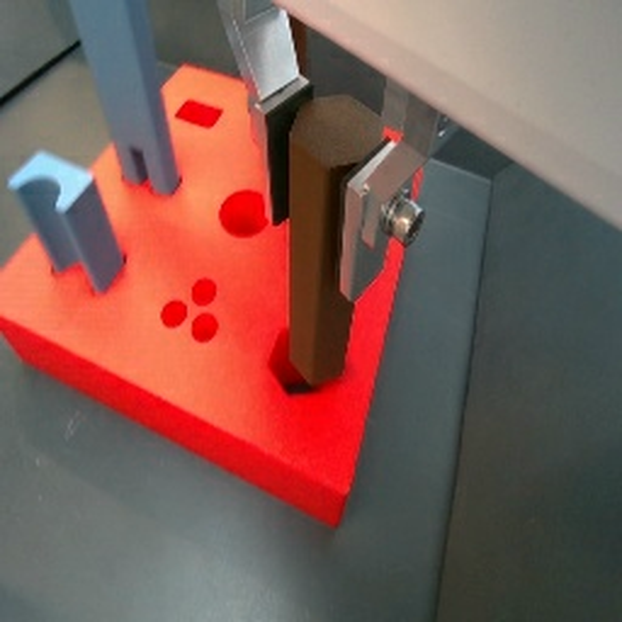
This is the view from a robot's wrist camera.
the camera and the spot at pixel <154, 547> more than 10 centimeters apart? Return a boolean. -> true
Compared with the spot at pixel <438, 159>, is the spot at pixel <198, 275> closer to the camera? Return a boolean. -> true
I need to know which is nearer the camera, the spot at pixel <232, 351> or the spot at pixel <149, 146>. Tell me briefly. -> Pretty sure it's the spot at pixel <232, 351>.
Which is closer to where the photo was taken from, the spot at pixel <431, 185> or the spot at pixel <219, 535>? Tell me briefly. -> The spot at pixel <219, 535>, I think.
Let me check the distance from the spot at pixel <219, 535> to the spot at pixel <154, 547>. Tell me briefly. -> About 3.6 centimeters apart.
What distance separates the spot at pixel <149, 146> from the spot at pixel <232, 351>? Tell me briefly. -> 11.9 centimeters
